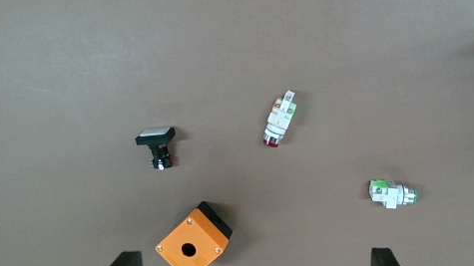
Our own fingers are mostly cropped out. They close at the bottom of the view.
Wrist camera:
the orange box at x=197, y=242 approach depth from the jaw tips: 37.9 centimetres.
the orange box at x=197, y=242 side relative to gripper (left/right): Left.
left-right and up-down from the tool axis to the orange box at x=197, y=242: 11.5 centimetres left, 15.9 centimetres down.
